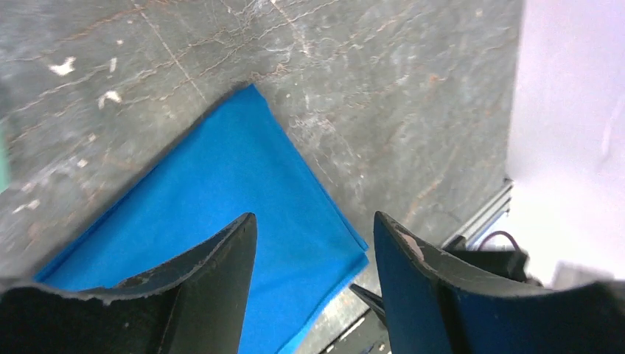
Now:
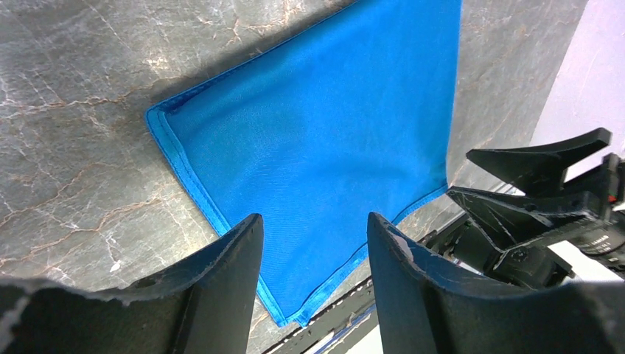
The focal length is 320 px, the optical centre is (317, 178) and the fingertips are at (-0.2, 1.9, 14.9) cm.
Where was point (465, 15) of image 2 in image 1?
[336, 101]
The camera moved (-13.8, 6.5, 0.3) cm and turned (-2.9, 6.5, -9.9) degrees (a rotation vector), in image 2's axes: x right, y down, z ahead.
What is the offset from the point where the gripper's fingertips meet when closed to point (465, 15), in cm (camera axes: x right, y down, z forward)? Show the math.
In image 1: (336, 101)
Lens distortion: small
Corrected for the turn = (336, 101) rotated by (2.9, -6.5, 9.9) degrees = (314, 85)
Shift in x = 314 − 465 = -151 px
Pixels from centre = 314 − 317 = -3 px
Depth = (focal length × move right − pixels from centre × move ahead) ÷ shift = (320 × (-13.8) − (-3) × 0.3) ÷ (-151) = (-4416 − (-0.9)) ÷ (-151) = -4415.1 ÷ (-151) = 29.2 cm
Right of the camera ≈ 13.7 cm
Down from the camera ≈ -15.0 cm
From the fingertips = (right, down, depth) − fingertips = (13.7, -15.0, 29.2) − (-0.2, 1.9, 14.9) = (13.9, -16.9, 14.3) cm
Would the fingertips close on that exact spot? no
